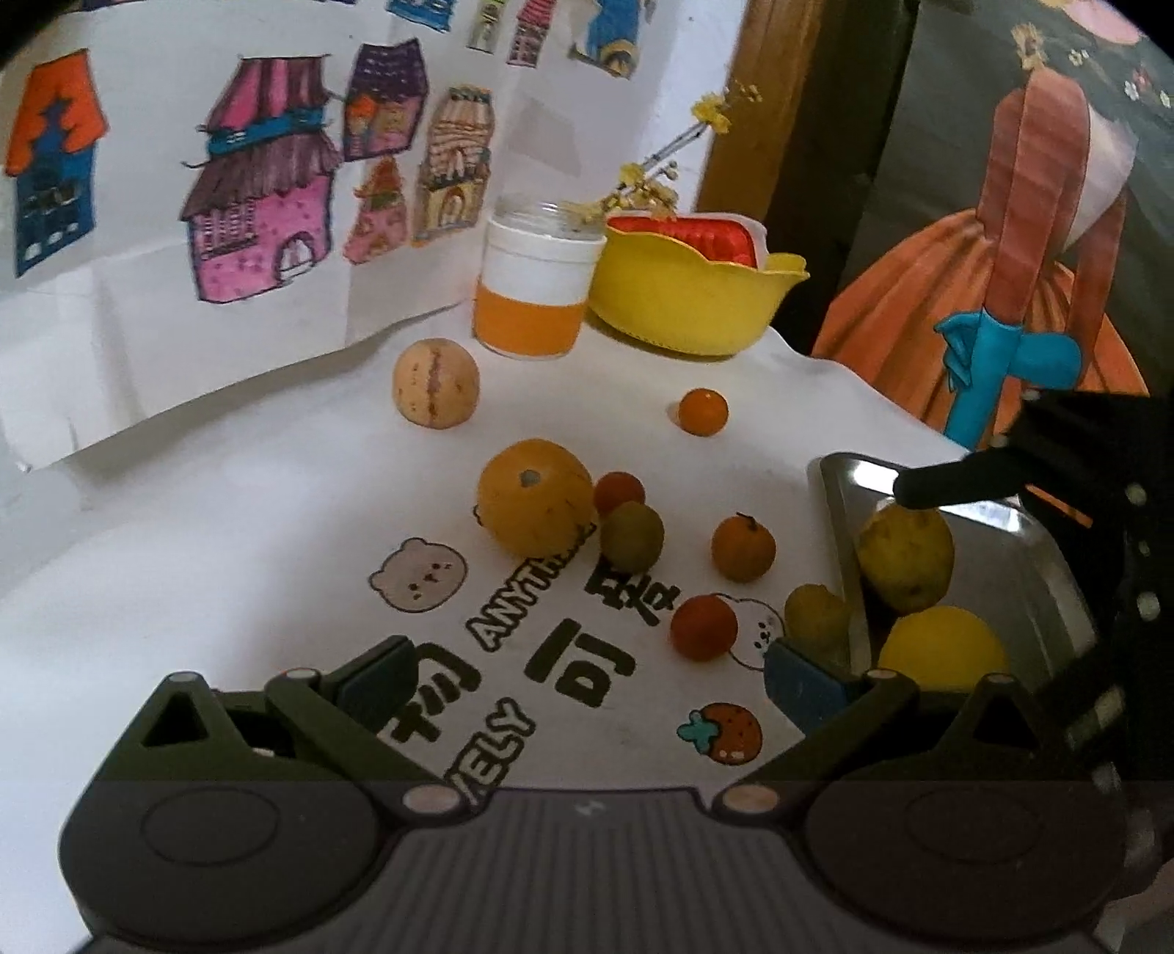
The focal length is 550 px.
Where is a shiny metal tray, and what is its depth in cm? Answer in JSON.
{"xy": [1056, 580], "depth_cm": 26.8}
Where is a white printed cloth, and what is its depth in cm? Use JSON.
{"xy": [220, 587], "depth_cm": 16.7}
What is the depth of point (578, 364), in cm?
38.3
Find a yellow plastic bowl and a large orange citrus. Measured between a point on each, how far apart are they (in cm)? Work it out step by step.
Yellow plastic bowl: pixel (681, 295), depth: about 37.7 cm
Large orange citrus: pixel (535, 497), depth: about 20.2 cm
Offset across the image: about 17.6 cm
Depth offset = 37.7 - 20.2 = 17.5 cm
Total distance = sqrt(offset across the image^2 + depth offset^2) = sqrt(17.6^2 + 17.5^2) = 24.8 cm
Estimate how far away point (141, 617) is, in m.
0.144
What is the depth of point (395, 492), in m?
0.234
